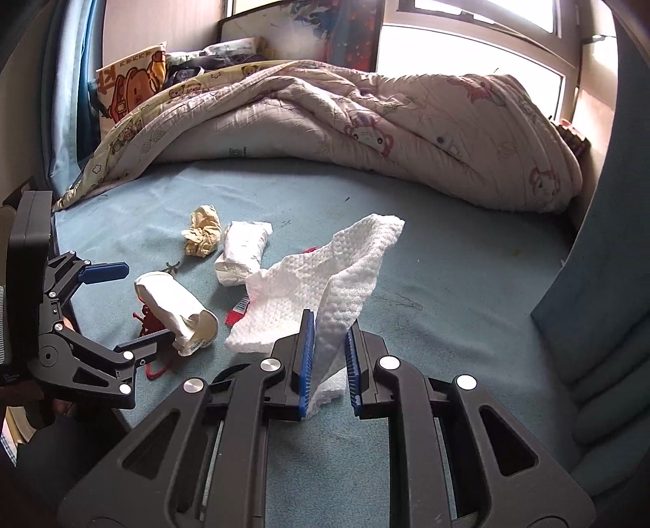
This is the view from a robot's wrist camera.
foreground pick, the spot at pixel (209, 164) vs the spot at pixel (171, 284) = The spot at pixel (171, 284).
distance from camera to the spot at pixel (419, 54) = 49.8 centimeters.
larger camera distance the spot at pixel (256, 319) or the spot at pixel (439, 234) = The spot at pixel (439, 234).
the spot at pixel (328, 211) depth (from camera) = 36.6 centimeters.
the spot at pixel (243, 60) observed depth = 60.5 centimeters.
